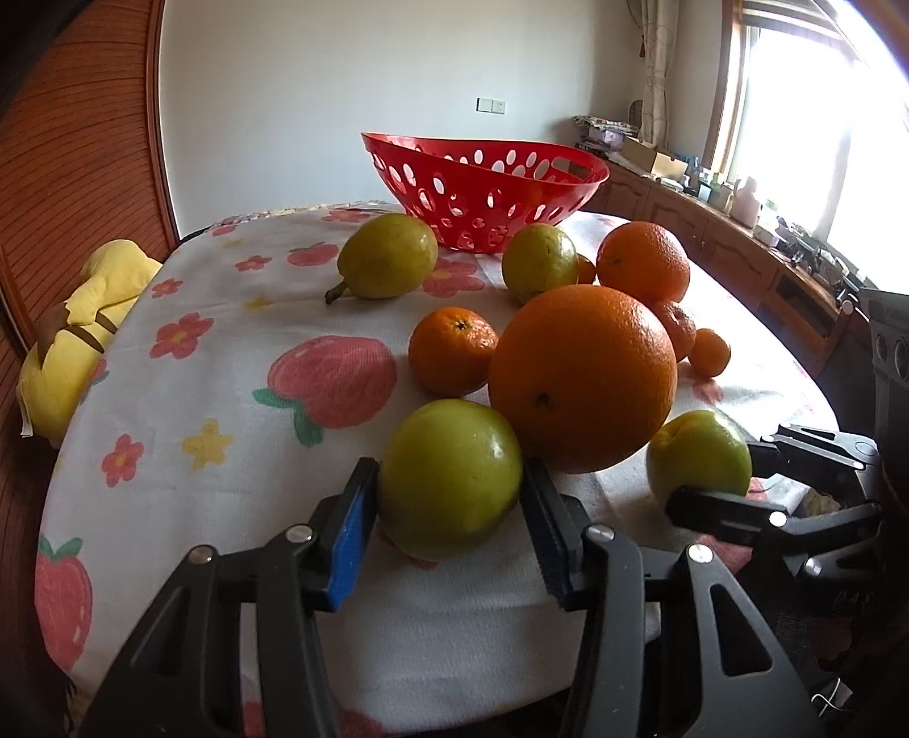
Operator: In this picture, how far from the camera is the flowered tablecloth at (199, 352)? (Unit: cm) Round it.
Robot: 19
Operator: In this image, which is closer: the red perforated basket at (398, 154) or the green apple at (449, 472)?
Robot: green apple
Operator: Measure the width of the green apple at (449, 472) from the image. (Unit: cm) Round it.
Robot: 4
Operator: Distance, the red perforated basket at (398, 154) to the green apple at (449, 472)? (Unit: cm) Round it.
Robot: 23
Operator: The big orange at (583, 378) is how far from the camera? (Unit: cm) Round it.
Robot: 11
